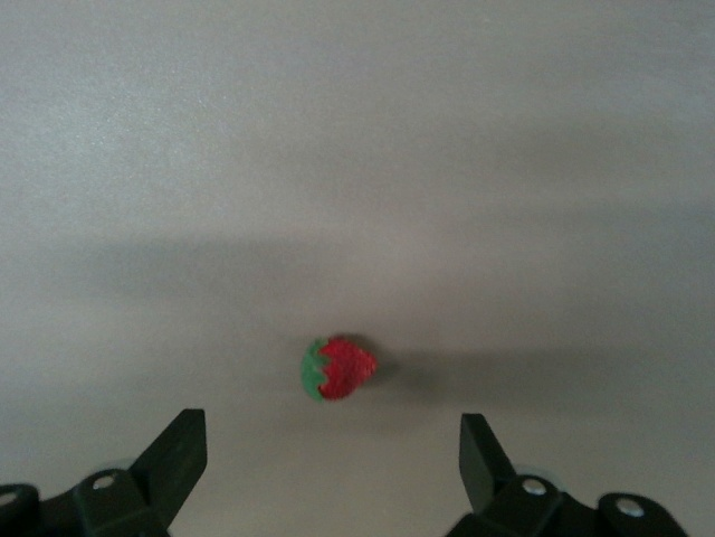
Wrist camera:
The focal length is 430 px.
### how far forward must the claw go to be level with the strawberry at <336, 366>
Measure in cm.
About 3.9cm.

